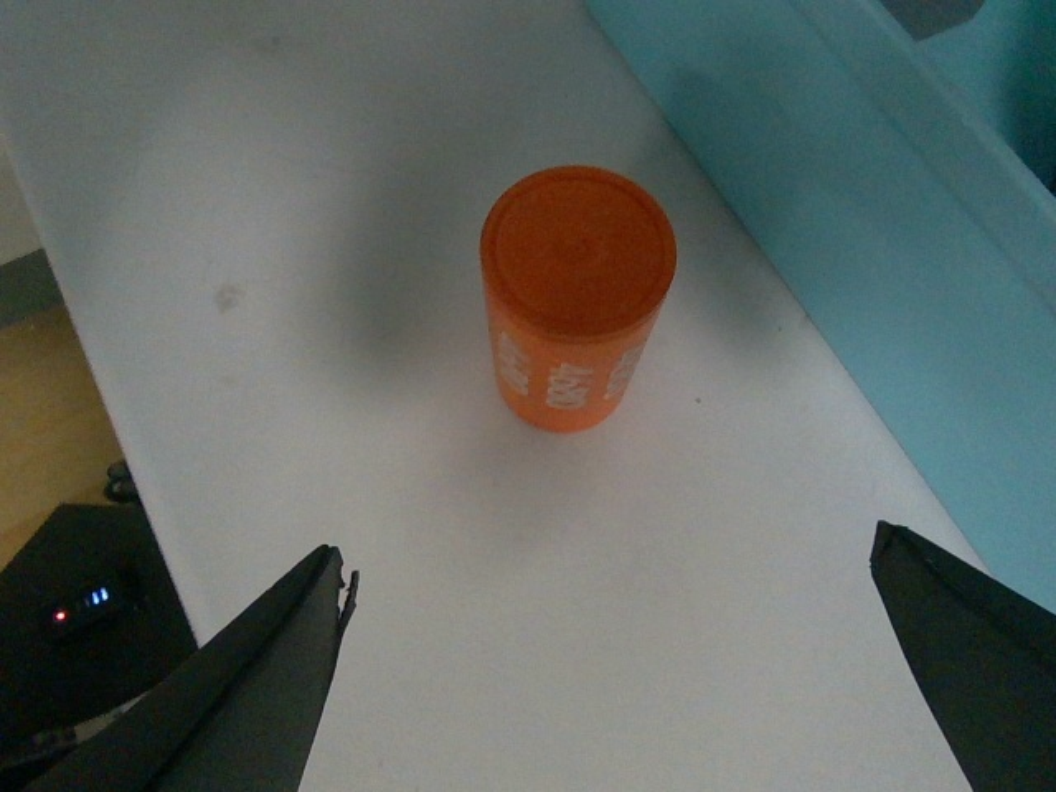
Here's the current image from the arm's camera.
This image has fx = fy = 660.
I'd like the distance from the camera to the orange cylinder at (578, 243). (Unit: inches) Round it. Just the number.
6

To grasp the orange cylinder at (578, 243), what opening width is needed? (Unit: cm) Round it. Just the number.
4

